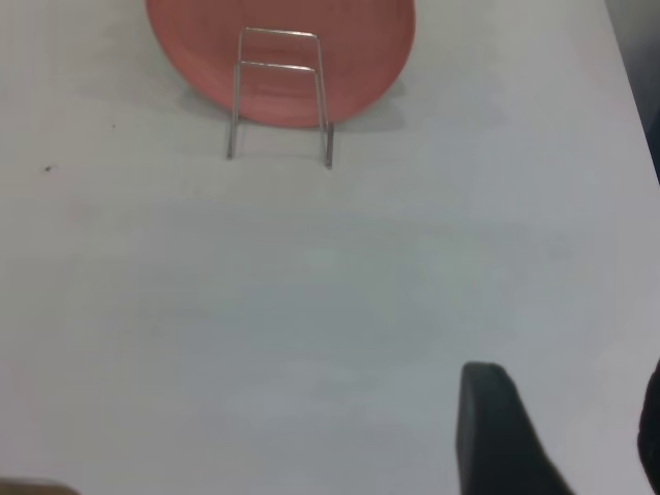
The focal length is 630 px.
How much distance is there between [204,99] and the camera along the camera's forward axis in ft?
1.870

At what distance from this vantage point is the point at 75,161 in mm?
529

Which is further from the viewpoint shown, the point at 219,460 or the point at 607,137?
the point at 607,137

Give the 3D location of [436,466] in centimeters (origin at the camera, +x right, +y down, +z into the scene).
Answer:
(7.3, 14.0, 41.3)

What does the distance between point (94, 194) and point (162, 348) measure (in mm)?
151

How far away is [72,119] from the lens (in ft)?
1.811

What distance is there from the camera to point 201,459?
0.409 meters

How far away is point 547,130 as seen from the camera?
1.860ft

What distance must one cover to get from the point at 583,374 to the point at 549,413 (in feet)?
0.133

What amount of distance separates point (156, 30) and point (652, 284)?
17.25 inches

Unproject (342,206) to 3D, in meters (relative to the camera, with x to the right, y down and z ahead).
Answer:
(0.015, -0.038, 0.516)

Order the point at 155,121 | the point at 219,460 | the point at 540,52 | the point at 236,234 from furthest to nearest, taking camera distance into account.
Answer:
the point at 540,52 → the point at 155,121 → the point at 236,234 → the point at 219,460

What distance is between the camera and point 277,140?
1.802 feet

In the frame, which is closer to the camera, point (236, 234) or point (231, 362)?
point (231, 362)

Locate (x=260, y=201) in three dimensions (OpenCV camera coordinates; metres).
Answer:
(-0.053, -0.042, 0.516)

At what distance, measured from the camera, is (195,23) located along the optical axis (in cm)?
51.9

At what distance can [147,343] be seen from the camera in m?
0.449

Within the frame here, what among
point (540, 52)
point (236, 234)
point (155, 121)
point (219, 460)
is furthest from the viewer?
point (540, 52)

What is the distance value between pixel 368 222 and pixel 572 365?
0.186 metres

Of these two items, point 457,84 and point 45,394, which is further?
point 457,84

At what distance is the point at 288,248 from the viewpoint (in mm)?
494

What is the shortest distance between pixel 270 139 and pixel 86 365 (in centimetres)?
24.1

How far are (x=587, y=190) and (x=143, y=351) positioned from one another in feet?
1.250
